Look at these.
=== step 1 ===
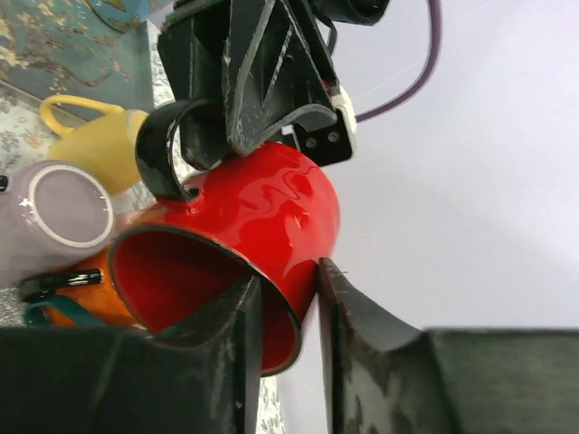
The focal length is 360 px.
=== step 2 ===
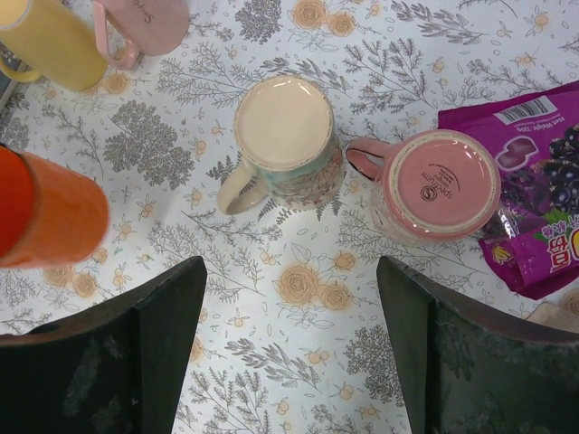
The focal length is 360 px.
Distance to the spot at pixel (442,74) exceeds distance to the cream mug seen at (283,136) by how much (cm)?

12.8 cm

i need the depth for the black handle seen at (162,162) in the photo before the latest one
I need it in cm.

11.6 cm

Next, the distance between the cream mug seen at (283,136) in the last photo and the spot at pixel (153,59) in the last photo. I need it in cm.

27.9 cm

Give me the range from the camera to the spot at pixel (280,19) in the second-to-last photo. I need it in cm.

16.3 cm

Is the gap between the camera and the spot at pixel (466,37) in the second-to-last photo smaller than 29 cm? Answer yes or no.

No

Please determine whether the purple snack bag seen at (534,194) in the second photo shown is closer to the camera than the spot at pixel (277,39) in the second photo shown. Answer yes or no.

Yes

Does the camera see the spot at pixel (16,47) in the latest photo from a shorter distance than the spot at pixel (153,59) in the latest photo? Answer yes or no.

Yes

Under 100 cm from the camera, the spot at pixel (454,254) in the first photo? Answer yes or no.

Yes

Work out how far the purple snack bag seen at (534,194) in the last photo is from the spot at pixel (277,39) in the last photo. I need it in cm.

31.6 cm

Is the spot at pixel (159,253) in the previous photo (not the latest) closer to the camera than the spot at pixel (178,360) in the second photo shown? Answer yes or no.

No

